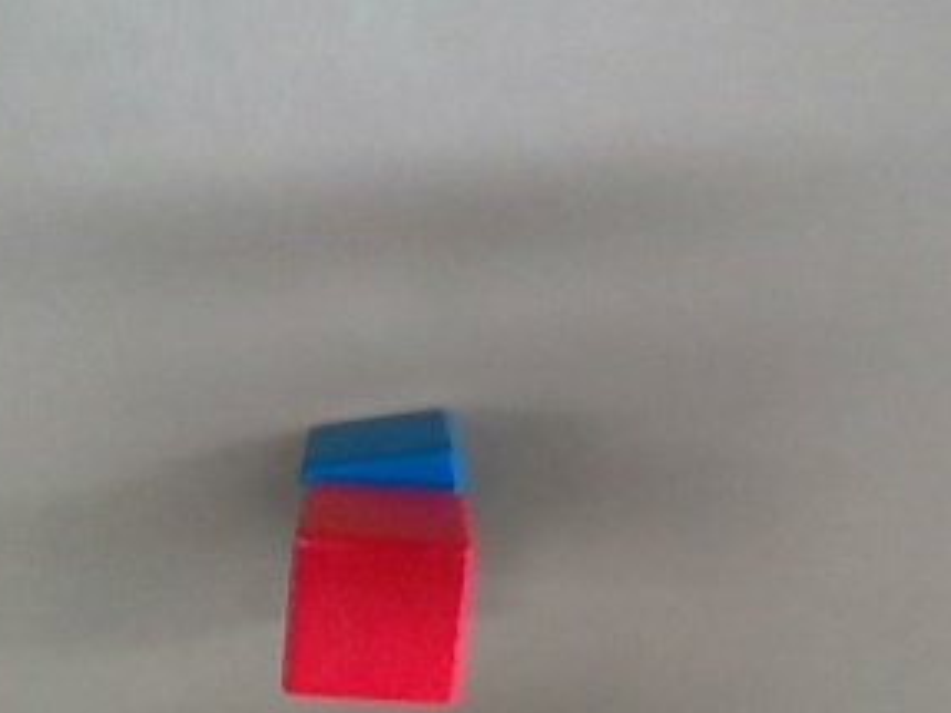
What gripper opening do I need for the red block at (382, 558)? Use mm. Looks like 47 mm.
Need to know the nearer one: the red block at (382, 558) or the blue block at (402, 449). That would be the red block.
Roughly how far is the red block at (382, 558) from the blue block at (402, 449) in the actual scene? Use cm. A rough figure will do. It comes to 6 cm.
